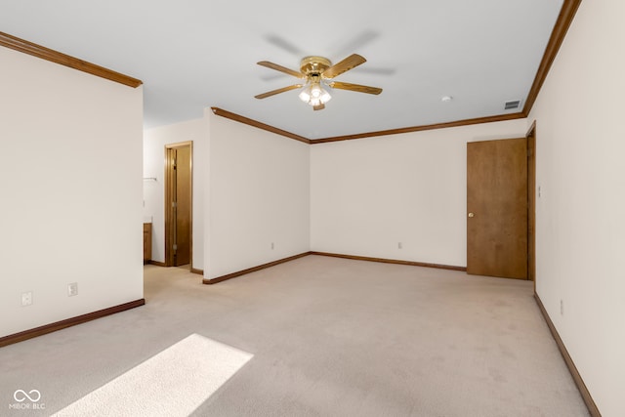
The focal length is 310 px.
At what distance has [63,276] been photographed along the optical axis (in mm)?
2869

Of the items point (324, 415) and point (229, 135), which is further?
point (229, 135)

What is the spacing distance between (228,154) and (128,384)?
3274 mm

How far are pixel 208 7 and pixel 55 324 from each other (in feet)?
9.68

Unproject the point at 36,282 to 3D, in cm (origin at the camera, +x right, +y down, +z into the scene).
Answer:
(-238, 64, 269)

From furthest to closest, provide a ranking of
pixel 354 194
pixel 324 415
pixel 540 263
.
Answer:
pixel 354 194 > pixel 540 263 > pixel 324 415

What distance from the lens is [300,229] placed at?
641 cm

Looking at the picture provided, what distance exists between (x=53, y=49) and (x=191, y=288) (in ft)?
9.48

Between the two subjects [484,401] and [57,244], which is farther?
[57,244]

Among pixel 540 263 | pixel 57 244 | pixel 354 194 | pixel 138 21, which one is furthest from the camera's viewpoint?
pixel 354 194

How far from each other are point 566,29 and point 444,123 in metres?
2.92

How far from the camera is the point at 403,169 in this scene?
564 centimetres

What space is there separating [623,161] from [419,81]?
7.70 ft

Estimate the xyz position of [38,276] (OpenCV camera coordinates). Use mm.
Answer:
(-2367, 591, 2703)

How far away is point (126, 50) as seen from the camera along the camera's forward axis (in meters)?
2.72

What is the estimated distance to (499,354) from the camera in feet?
7.81

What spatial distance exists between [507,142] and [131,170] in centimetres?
502

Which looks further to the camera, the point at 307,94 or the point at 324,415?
the point at 307,94

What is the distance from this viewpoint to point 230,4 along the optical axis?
2105 millimetres

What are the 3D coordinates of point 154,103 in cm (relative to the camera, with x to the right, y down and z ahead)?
(-207, -138, 410)

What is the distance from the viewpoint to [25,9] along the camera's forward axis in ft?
7.00

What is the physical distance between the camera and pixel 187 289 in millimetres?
4082

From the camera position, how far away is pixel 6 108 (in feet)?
8.27
